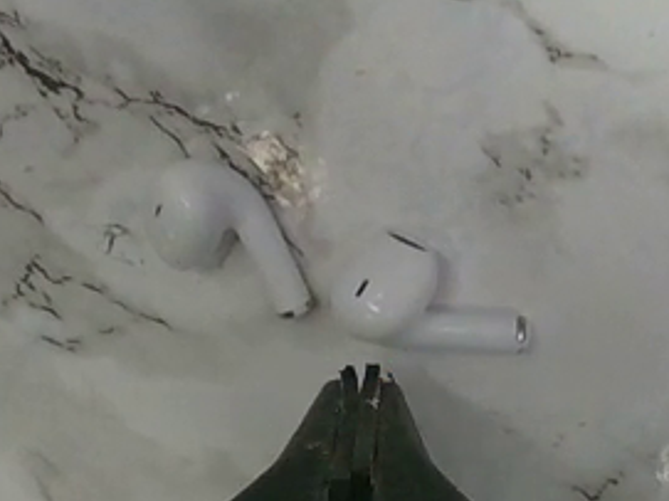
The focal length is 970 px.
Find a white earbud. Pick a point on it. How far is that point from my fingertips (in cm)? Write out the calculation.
Where the fingertips would meet: pixel (364, 407), depth ≈ 14.9 cm
White earbud: pixel (208, 206), depth ≈ 15.4 cm
Forward = object depth − fingertip depth = 15.4 − 14.9 = 0.5 cm
Right of the fingertips ≈ -2.5 cm
Down from the fingertips ≈ -3.1 cm
Total distance = √(forward² + right² + down²) = √(0.5² + (-2.5)² + (-3.1)²) = 4.0 cm
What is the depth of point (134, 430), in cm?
17.3
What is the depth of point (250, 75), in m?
0.154
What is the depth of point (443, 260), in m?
0.157
